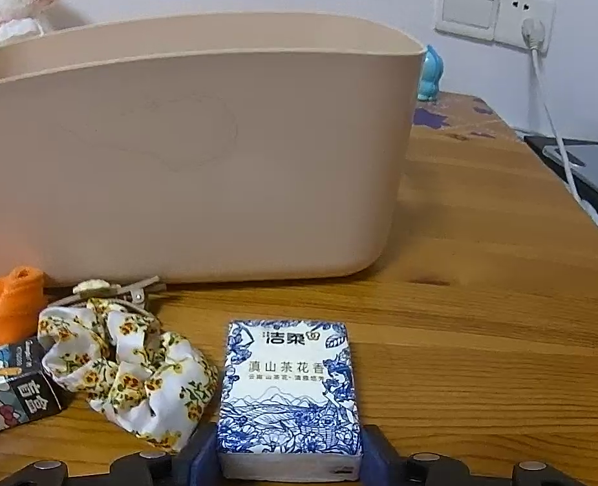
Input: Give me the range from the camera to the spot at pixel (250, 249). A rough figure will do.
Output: 22 centimetres
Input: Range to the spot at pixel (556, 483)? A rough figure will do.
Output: 7 centimetres
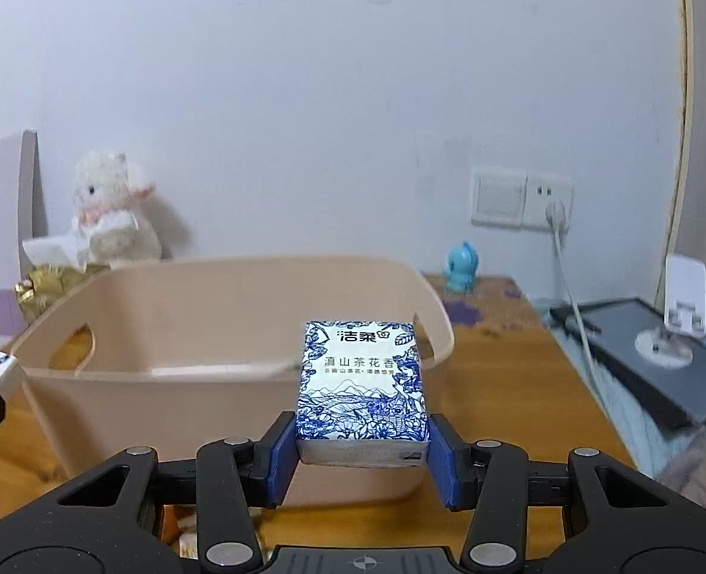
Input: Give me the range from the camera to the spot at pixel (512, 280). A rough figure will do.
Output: 70 centimetres
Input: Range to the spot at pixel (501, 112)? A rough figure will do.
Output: 63 centimetres
